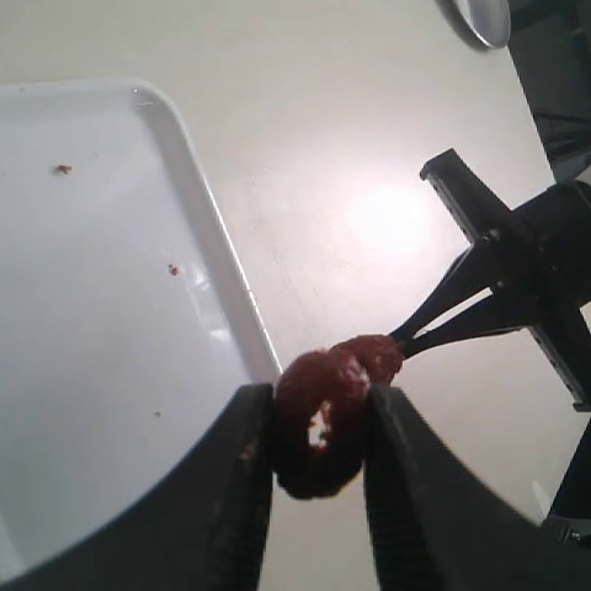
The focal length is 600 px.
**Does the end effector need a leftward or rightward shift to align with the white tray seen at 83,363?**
left

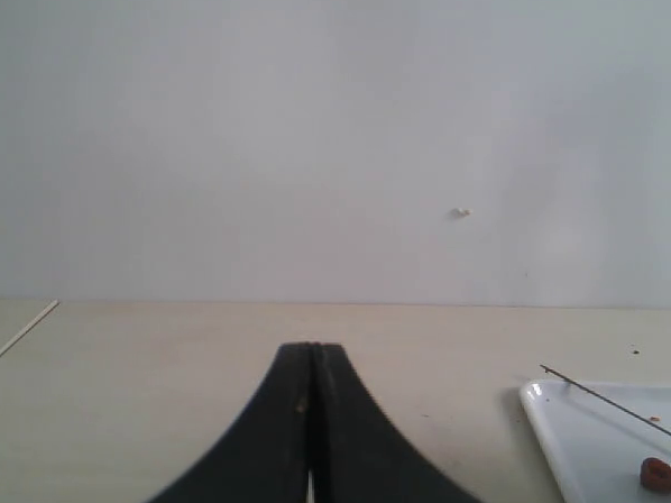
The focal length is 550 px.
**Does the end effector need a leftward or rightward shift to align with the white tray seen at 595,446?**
right

